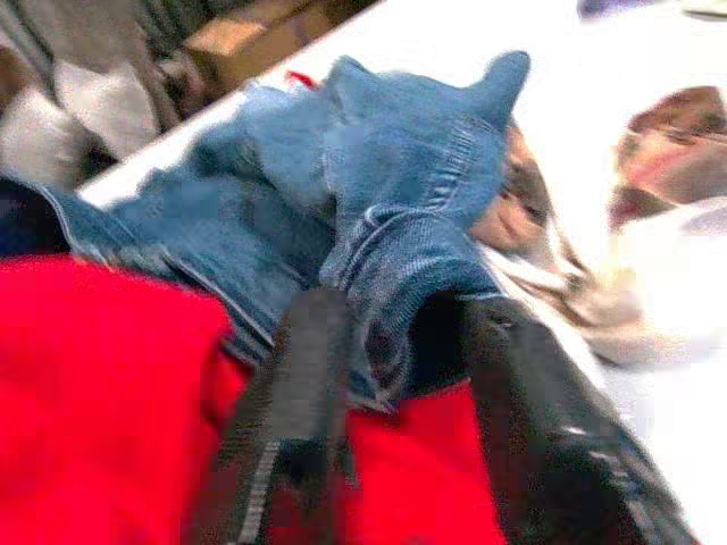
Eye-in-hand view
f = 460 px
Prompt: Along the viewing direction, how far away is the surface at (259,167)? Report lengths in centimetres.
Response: approximately 26.8 cm

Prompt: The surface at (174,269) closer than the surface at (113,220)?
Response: yes

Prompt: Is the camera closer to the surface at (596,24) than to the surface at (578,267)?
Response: no

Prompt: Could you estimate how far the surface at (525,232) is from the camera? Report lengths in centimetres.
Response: approximately 28.2 cm

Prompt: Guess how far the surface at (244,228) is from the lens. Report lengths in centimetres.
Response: approximately 23.4 cm

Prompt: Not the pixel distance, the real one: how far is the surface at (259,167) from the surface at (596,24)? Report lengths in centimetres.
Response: approximately 44.9 cm

